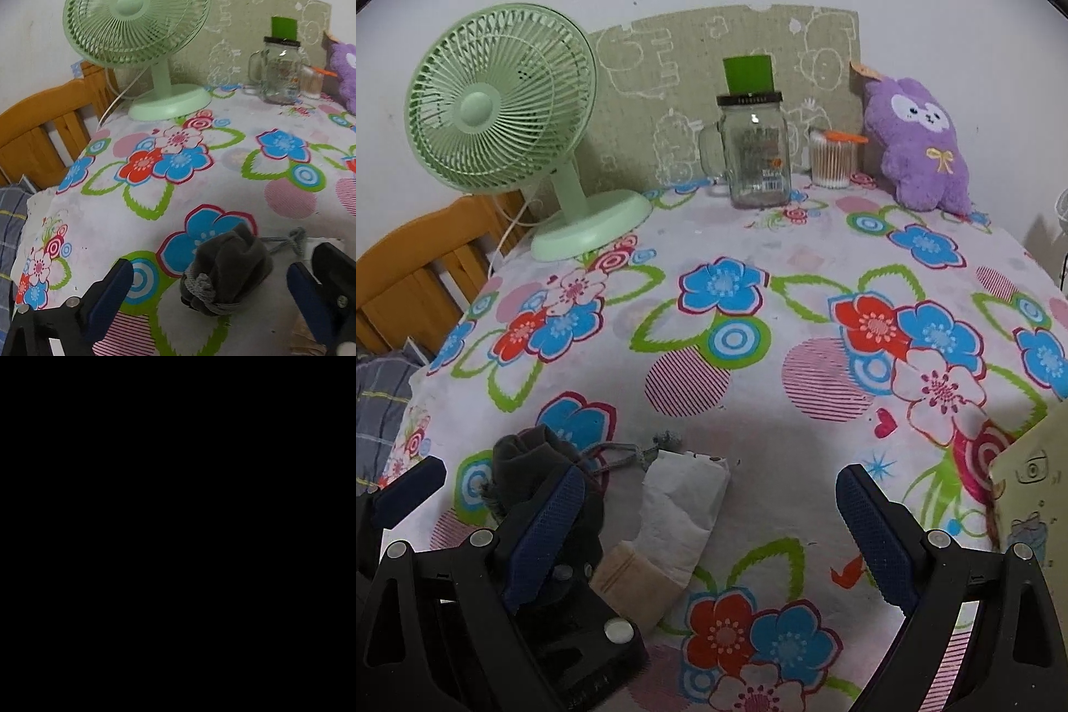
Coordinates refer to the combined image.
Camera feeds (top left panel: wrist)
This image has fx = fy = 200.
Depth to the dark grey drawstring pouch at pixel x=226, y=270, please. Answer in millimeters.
90 millimeters.
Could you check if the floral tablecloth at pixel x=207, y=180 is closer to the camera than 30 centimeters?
Yep.
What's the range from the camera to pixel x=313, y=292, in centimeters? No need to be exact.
6 centimeters.
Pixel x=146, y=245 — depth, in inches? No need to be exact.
6 inches.
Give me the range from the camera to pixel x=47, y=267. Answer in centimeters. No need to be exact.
16 centimeters.
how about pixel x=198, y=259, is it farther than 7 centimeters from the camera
Yep.
